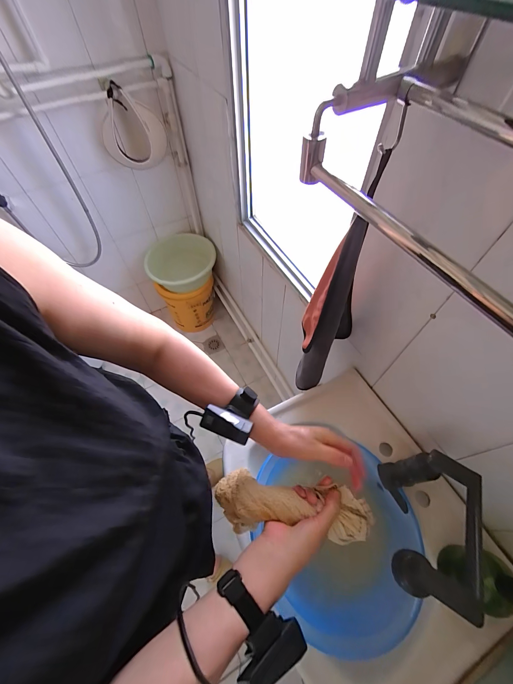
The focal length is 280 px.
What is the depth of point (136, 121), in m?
0.918
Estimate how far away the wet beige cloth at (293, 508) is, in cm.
40.8
